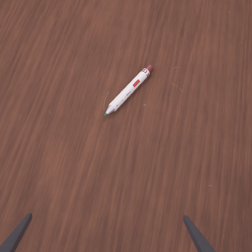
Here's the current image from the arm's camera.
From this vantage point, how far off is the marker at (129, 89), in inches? I'd say 17.2 in.
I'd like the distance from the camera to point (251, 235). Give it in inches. 16.3 in from the camera.
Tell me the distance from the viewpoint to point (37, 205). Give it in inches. Close to 14.2 in.
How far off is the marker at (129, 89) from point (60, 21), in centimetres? Estimated: 17.3 cm.
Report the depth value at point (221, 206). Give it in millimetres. Estimated at 419 mm.
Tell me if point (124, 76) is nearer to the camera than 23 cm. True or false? False
